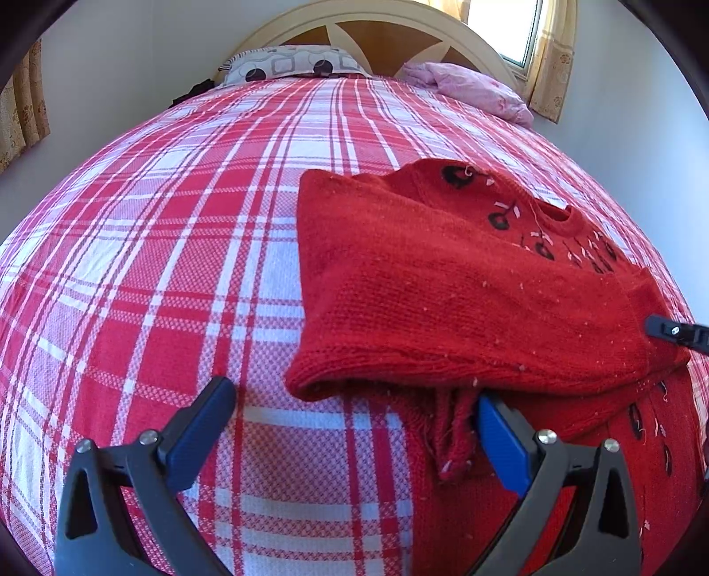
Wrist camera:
- What distance separates the plaid bedspread seen at (177, 265) from the camera (m)?
= 0.142
- What distance separates point (222, 332) from the camera (m)?
= 0.119
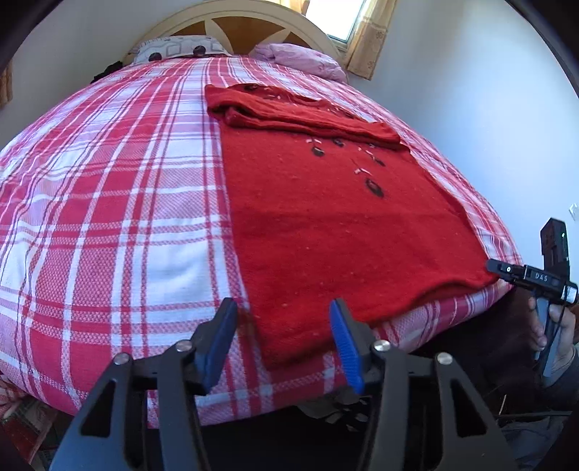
- What distance separates the pink pillow seen at (300, 60) from the camera (m)?
= 1.012
- What distance separates the red knit sweater seen at (325, 225) from the camera (m)?
= 0.178
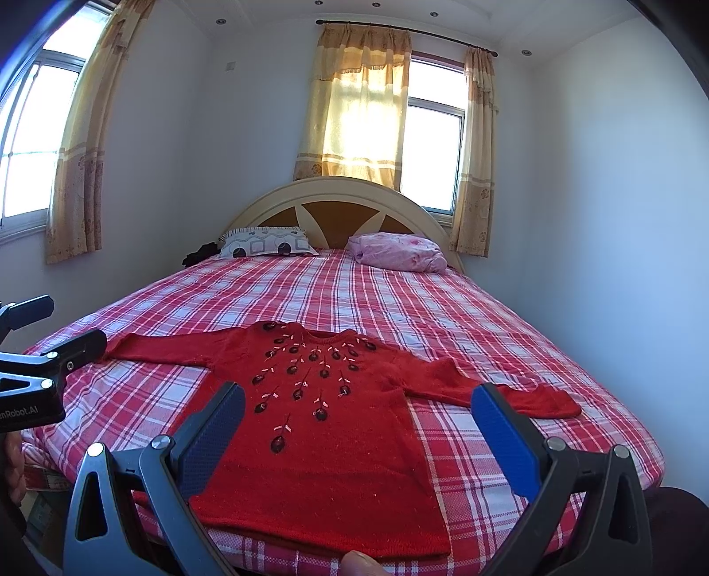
- What distance separates the bundled pink floral quilt seen at (397, 251) from the camera (m)?
= 1.557
- What distance separates the white patterned pillow seen at (265, 242) from the camera (m)?
= 1.535
